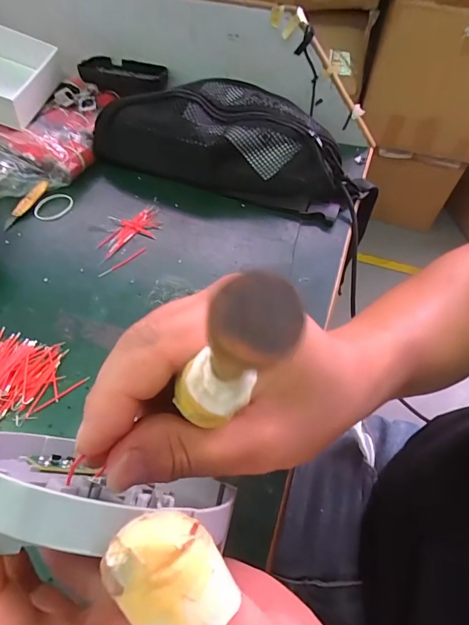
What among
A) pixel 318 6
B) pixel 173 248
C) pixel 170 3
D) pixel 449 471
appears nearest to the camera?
pixel 449 471

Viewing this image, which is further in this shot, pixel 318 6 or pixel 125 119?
pixel 318 6

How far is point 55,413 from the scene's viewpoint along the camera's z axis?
0.287 metres

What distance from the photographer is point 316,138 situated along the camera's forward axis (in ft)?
1.339

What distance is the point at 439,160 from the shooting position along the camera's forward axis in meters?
1.249

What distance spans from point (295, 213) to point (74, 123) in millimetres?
290

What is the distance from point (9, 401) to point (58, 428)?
44 mm

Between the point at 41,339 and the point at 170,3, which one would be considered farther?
the point at 170,3

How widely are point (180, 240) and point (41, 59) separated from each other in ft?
1.050

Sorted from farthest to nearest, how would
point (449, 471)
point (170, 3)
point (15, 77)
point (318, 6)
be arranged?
point (318, 6)
point (15, 77)
point (170, 3)
point (449, 471)

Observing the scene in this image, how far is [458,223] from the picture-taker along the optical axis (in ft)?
4.939

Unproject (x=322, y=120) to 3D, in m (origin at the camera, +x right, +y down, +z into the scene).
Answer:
(0.114, -0.248, 0.488)

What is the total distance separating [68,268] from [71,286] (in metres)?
0.023

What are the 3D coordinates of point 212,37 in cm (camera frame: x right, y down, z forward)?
(-2.6, -32.5, 44.7)

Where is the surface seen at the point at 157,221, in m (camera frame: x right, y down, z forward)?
(-0.083, -0.098, 0.406)

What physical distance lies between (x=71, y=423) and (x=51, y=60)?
0.451m

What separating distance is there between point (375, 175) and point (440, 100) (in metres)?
0.314

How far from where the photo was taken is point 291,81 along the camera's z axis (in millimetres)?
455

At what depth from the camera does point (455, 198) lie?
1.397 metres

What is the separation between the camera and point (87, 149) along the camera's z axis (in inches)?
17.50

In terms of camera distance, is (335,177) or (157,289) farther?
(335,177)

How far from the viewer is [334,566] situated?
33.3cm

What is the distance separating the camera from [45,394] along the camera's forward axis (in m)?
0.294
